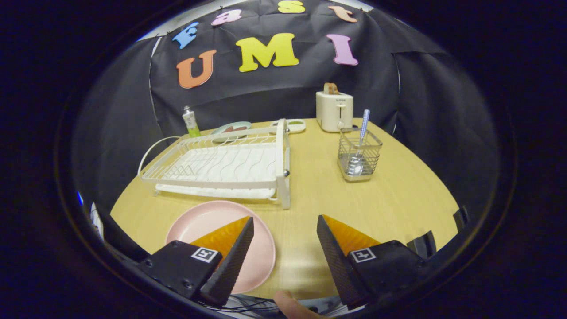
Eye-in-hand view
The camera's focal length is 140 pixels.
Input: closer to camera: pixel (275, 76) or pixel (225, 217)?
Output: pixel (225, 217)
Input: how far between pixel (168, 186) and pixel (217, 217)
[millimetres]
Output: 212 mm
Input: Is it pixel (217, 217) or pixel (189, 83) that's closer to the camera?
Output: pixel (217, 217)
Input: Is the separation between pixel (378, 163) and the camera under 600 mm? (yes/no)
Output: yes
Input: Straight-line distance, pixel (189, 83) to pixel (275, 76) (millimetres)?
Output: 585 mm
Input: Next, the distance between pixel (335, 159) and pixel (378, 163). [millimetres]
Output: 123 mm
Input: camera to pixel (168, 186) distance pls
[millimetres]
Output: 282 mm
Input: From where this photo was taken, how far away is pixel (335, 159) (millimetres)?
Output: 380 mm
